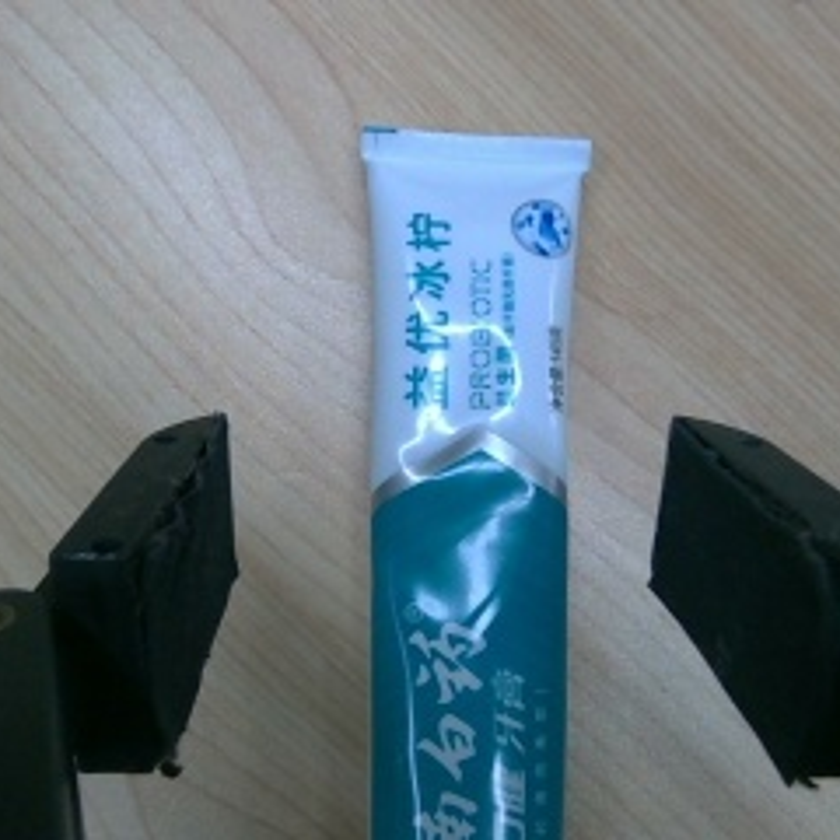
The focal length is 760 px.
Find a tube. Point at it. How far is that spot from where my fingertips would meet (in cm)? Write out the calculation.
Where the fingertips would meet: at (440, 463), depth: about 11.2 cm
Tube: at (474, 526), depth: about 13.2 cm
Ahead = object depth - fingertip depth = 13.2 - 11.2 = 2.0 cm
Right of the fingertips: about 0.7 cm
Down from the fingertips: about 1.2 cm
Straight-line distance = sqrt(ahead^2 + right^2 + down^2) = sqrt(2.0^2 + 0.7^2 + 1.2^2) = 2.4 cm
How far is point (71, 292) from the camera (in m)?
0.157
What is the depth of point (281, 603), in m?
0.149
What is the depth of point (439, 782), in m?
0.123
